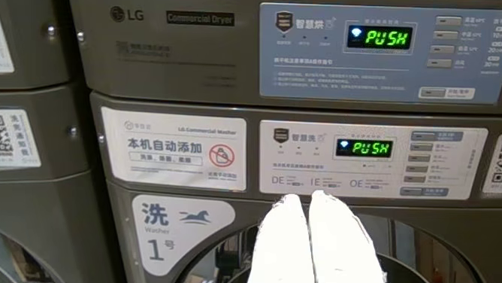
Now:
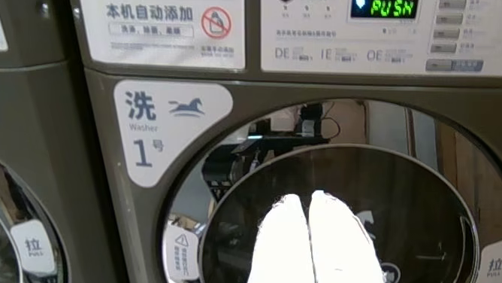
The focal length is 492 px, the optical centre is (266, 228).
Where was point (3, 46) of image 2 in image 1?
[37, 163]
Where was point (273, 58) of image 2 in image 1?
[270, 183]
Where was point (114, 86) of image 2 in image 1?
[132, 199]
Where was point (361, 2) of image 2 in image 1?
[344, 144]
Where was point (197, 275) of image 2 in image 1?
out of view
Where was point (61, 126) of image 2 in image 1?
[84, 223]
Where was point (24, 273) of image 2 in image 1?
out of view
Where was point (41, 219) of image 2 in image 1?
out of view
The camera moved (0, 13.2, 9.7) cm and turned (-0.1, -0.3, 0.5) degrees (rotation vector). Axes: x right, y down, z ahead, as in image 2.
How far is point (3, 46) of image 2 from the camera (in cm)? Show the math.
Same point in image 1: (37, 163)
Lens distortion: small
With the camera's turn undone = (37, 163) rotated by (0.1, 0.3, -0.5) degrees = (40, 164)
Shift in y = 164 - 46 = 118 px
Pixels from centre = 164 - 228 = -64 px
Depth = (focal length * move down - pixels from centre * move ahead) / shift = (492 * 13.2 - (-64) * 9.7) / 118 = (6494.4 - (-620.8)) / 118 = 7115.2 / 118 = 60.3 cm
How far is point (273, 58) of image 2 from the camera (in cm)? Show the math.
Same point in image 1: (270, 183)
Lens distortion: small
With the camera's turn undone = (270, 183) rotated by (0.1, 0.3, -0.5) degrees = (272, 182)
Shift in y = 182 - 58 = 124 px
Pixels from centre = 182 - 228 = -46 px
Depth = (focal length * move down - pixels from centre * move ahead) / shift = (492 * 13.2 - (-46) * 9.7) / 124 = (6494.4 - (-446.2)) / 124 = 6940.6 / 124 = 56.0 cm
